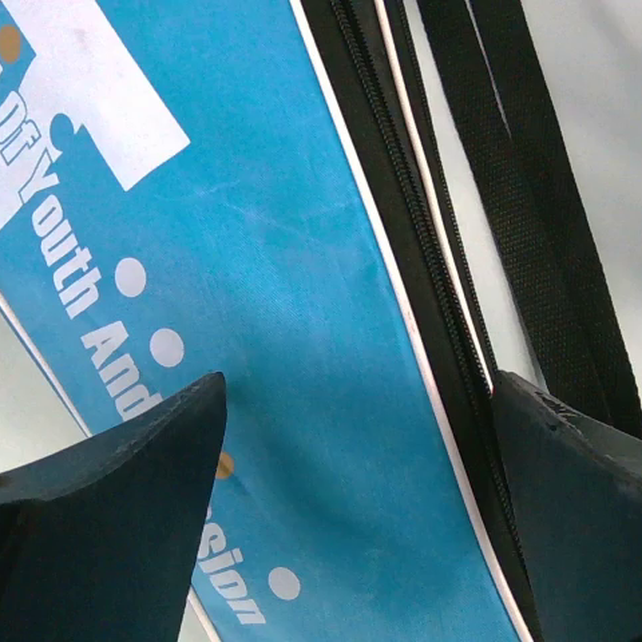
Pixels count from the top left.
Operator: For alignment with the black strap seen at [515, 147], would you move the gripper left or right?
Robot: Hmm, right.
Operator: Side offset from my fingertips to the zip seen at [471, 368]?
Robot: 1.2 in right to line up with the zip seen at [471, 368].
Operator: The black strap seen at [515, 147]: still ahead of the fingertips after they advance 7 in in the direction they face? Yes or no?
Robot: No.
